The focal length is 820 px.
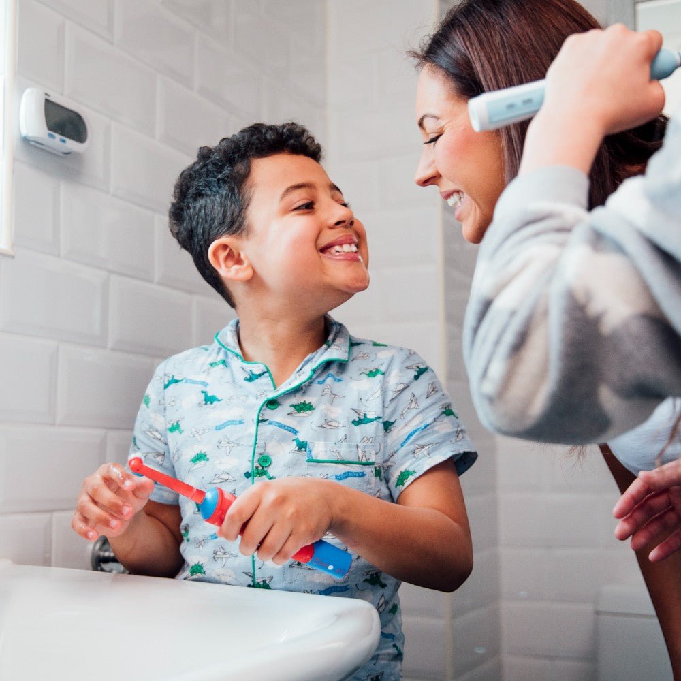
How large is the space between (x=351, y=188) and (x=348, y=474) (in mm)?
904

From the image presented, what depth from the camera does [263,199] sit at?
50.2 inches

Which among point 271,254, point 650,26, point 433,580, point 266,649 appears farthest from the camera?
point 650,26

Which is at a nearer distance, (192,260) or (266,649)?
(266,649)

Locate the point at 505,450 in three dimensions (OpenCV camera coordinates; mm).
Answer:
(380, 253, 1877)

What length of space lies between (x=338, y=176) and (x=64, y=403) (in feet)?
3.05

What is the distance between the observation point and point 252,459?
1114 mm

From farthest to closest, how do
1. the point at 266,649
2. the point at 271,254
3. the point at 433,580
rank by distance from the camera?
the point at 271,254, the point at 433,580, the point at 266,649

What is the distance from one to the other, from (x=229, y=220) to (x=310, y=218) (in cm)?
15

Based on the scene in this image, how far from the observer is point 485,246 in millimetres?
511

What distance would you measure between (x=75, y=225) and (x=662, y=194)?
3.13ft

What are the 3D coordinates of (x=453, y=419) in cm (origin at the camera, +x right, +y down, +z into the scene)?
(16, 11, 116)

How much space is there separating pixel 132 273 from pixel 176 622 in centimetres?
67

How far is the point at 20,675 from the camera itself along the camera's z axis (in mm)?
721

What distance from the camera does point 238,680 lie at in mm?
531

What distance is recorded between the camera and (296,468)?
43.4 inches

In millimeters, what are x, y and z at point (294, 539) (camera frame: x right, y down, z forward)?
(-46, 200, 821)

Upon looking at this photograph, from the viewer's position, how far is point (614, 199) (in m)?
0.46

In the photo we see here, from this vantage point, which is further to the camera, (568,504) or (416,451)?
(568,504)

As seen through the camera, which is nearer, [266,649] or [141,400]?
[266,649]

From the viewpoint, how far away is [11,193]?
3.59 ft

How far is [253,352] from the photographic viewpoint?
4.18ft

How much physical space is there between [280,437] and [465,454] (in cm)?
26
